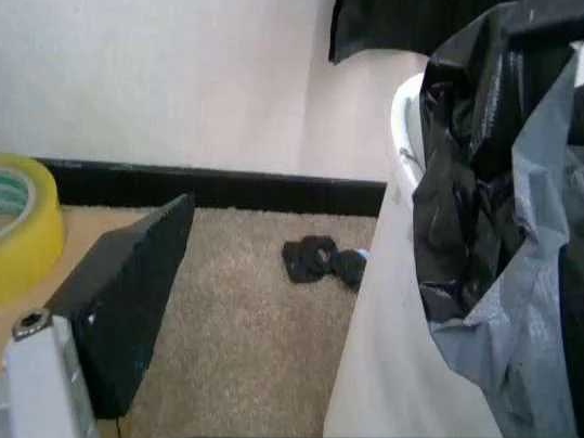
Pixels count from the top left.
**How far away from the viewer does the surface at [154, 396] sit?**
0.356m.

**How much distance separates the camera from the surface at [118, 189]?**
0.487m.

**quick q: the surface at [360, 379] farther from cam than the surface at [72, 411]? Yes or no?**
Yes.

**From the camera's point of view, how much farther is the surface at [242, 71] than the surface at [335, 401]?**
0.132m.

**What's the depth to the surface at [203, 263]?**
0.468m.

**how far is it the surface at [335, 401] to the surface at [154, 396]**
0.182m.

